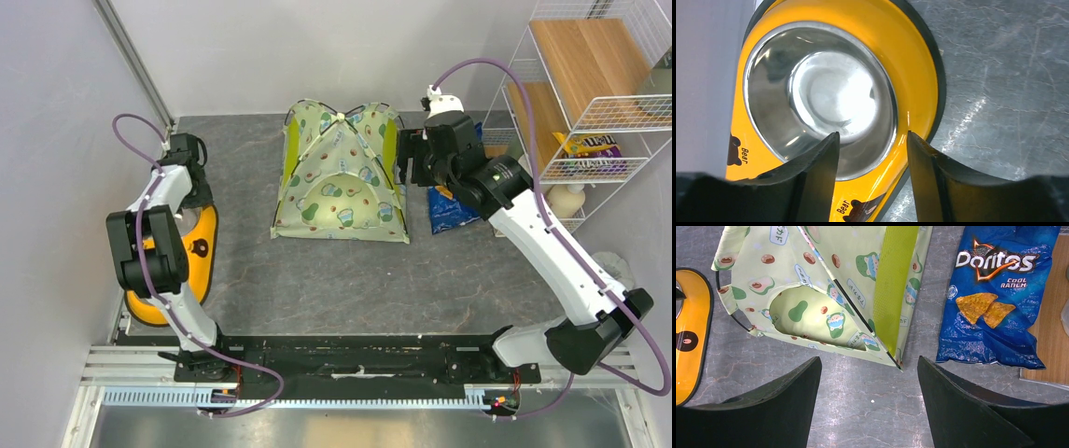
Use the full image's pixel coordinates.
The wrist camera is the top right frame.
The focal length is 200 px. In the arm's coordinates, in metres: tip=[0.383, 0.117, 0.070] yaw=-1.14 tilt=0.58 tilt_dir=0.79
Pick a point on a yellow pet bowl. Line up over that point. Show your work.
Yellow pet bowl: pixel (872, 134)
Spot straight below the gripper: (878, 126)
Error right in the picture ≈ -0.006 m
Error up in the picture ≈ -0.010 m
Picture right, in the arm's axes = (cos(yaw), sin(yaw)) = (cos(-1.14), sin(-1.14)) = (0.418, -0.909)
Picture up, in the arm's axes = (-sin(yaw), cos(yaw)) = (0.909, 0.418)
Move = error right · picture right + error up · picture up = -0.006 · (0.418, -0.909) + (-0.010) · (0.909, 0.418) = (-0.012, 0.001) m
New position = tip + move = (0.383, 0.117) + (-0.012, 0.001) = (0.371, 0.118) m
Length of the move = √((-0.012)² + 0.001²) = 0.012 m
Lined up already (within 0.02 m)? 0.012 < 0.02, so yes
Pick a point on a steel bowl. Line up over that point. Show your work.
Steel bowl: pixel (819, 92)
Spot straight below the gripper: (878, 126)
Error right in the picture ≈ -0.064 m
Error up in the picture ≈ 0.019 m
Picture right, in the arm's axes = (cos(yaw), sin(yaw)) = (cos(-1.14), sin(-1.14)) = (0.418, -0.909)
Picture up, in the arm's axes = (-sin(yaw), cos(yaw)) = (0.909, 0.418)
Move = error right · picture right + error up · picture up = -0.064 · (0.418, -0.909) + 0.019 · (0.909, 0.418) = (-0.009, 0.066) m
New position = tip + move = (0.383, 0.117) + (-0.009, 0.066) = (0.374, 0.183) m
Length of the move = √((-0.009)² + 0.066²) = 0.067 m
Lined up already (within 0.02 m)? 0.067 ≥ 0.02, so no
